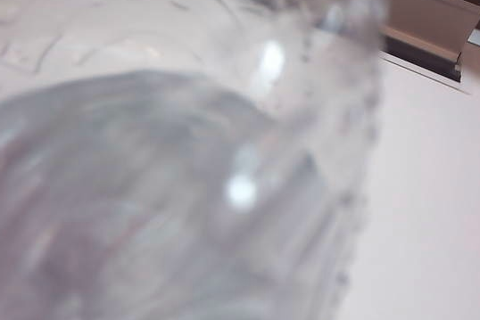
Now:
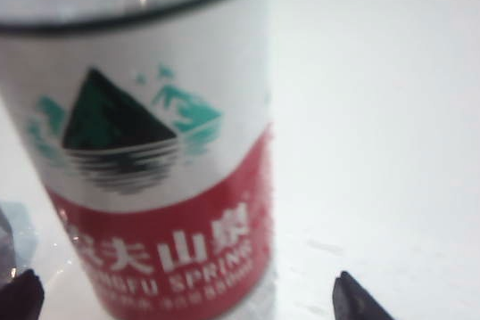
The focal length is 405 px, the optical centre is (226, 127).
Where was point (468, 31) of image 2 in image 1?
[426, 124]
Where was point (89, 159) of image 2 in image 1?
moved
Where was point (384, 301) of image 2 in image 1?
out of view
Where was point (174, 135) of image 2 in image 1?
moved
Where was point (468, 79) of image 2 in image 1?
[417, 185]
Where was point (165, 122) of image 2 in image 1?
moved
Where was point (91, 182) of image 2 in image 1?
moved
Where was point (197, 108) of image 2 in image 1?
moved
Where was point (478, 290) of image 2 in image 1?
out of view
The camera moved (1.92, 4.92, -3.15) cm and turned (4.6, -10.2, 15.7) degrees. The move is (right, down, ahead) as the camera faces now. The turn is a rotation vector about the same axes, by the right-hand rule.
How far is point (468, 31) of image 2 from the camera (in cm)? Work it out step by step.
In image 1: (426, 124)
Lens distortion: small
Without the rotation = (426, 124) rotated by (-4.6, 10.2, -15.7) degrees = (519, 87)
Shift in y = 87 - 31 = 56 px
Pixels from centre = 87 - 127 = -40 px
Depth = (focal length * move down - pixels from centre * move ahead) / shift = (405 * 4.92 - (-40) * (-3.15)) / 56 = (1992.6 - 126) / 56 = 1866.6 / 56 = 33.3 cm
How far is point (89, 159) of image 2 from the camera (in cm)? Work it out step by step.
In image 1: it moved, so can't triangulate
Estimated depth ~ 7.7 cm
